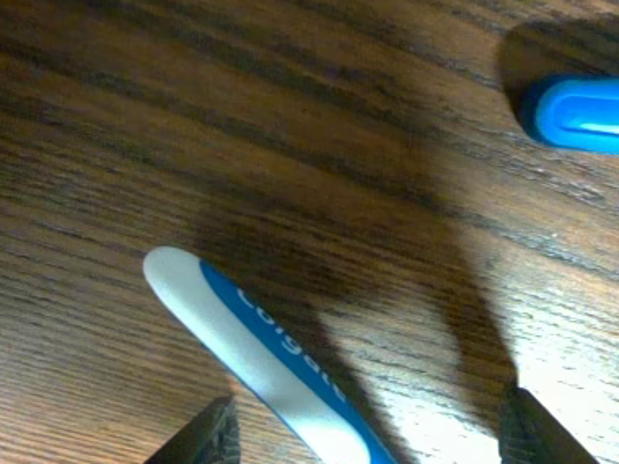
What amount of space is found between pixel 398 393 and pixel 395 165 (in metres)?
0.042

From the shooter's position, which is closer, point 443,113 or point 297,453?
point 443,113

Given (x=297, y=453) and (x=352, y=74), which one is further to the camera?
(x=297, y=453)

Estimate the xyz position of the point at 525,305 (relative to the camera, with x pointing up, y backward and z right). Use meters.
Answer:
(-0.013, -0.089, 0.037)

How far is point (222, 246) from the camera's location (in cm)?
8.8

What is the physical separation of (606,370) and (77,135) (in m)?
0.098

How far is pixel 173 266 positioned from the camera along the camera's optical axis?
8.4cm

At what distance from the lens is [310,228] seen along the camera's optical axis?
8.6cm

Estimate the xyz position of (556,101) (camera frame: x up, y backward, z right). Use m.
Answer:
(0.017, -0.068, 0.033)

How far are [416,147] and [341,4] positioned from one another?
0.078 ft

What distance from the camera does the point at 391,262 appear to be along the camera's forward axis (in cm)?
8.7

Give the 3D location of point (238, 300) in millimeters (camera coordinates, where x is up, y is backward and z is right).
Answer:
(-11, -83, -11)

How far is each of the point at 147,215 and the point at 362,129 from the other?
3.7 cm

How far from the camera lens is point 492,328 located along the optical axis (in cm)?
9.0

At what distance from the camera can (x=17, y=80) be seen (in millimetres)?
82

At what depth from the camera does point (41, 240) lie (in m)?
0.090

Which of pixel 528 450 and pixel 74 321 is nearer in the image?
pixel 528 450

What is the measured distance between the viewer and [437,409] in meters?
0.096

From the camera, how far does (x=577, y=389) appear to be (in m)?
0.093

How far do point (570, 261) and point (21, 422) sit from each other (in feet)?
0.337
